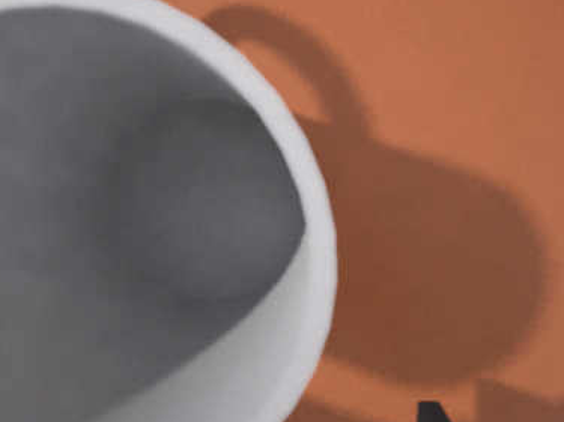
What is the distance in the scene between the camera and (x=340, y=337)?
5.74 inches

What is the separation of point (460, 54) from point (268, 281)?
0.286 feet

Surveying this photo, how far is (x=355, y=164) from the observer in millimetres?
139

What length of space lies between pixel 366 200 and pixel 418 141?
0.076 feet

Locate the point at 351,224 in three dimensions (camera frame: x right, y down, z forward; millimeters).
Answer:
(21, 4, 141)

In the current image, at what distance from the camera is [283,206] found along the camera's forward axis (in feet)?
0.452

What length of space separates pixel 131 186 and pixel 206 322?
0.048m

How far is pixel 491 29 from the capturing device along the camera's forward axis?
133 millimetres

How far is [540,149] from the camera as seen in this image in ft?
0.446

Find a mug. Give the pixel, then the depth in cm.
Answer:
[98,238], 13.0 cm

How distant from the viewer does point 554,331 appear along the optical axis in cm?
14.2

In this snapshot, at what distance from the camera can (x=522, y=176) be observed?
5.40 inches

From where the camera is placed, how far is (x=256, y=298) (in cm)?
12.8

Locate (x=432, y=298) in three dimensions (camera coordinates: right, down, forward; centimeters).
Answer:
(4.7, 2.7, 14.3)

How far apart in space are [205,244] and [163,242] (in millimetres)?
13
